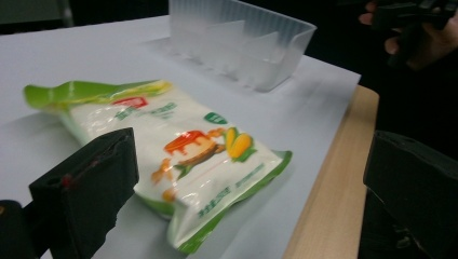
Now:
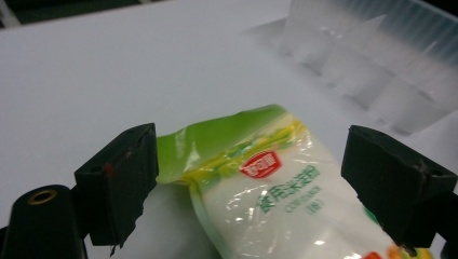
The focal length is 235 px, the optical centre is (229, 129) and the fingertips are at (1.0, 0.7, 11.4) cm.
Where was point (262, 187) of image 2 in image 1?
[121, 107]
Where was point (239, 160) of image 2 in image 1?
[109, 99]
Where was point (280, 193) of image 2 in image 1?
[137, 112]
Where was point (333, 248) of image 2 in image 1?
[167, 130]
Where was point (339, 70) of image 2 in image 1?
[210, 56]
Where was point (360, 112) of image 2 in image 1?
[231, 83]
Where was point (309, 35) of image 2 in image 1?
[185, 35]
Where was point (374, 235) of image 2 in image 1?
[204, 125]
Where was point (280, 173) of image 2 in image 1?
[144, 107]
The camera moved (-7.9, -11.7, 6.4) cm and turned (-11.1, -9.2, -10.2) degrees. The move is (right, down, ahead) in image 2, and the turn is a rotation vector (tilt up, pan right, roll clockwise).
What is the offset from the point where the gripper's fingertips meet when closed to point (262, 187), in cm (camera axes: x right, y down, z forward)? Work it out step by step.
In image 1: (121, 107)
Lens distortion: small
Corrected for the turn = (121, 107) rotated by (11.1, 9.2, 10.2) degrees = (170, 47)
Disparity in y = 47 - 187 = -140 px
Pixels from centre = 47 - 129 = -82 px
Depth = (focal length × move down - pixels from centre × move ahead) / disparity = (235 × (-11.7) - (-82) × 6.4) / (-140) = (-2749.5 - (-524.8)) / (-140) = -2224.7 / (-140) = 15.9 cm
Right of the camera = (x - centre x) × depth / focal length = (262 - 229) × 15.9 / 235 = 2.2 cm
Down from the camera = (y - centre y) × depth / focal length = (187 - 129) × 15.9 / 235 = 3.9 cm
From the fingertips = (right, down, depth) - fingertips = (2.2, 3.9, 15.9) - (1.0, 0.7, 11.4) = (1.2, 3.2, 4.5) cm
Between the fingers? no
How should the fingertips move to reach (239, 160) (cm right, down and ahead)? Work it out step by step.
In image 1: (109, 99)
Lens distortion: small
Corrected for the turn = (109, 99) rotated by (11.1, 9.2, 10.2) degrees = (159, 37)
Disparity in y = 37 - 160 = -123 px
Pixels from centre = 37 - 129 = -92 px
Depth = (focal length × move down - pixels from centre × move ahead) / disparity = (235 × (-11.7) - (-92) × 6.4) / (-123) = (-2749.5 - (-588.8)) / (-123) = -2160.7 / (-123) = 17.6 cm
Right of the camera = (x - centre x) × depth / focal length = (239 - 229) × 17.6 / 235 = 0.7 cm
Down from the camera = (y - centre y) × depth / focal length = (160 - 129) × 17.6 / 235 = 2.3 cm
From the fingertips = (right, down, depth) - fingertips = (0.7, 2.3, 17.6) - (1.0, 0.7, 11.4) = (-0.3, 1.6, 6.2) cm
Between the fingers? no
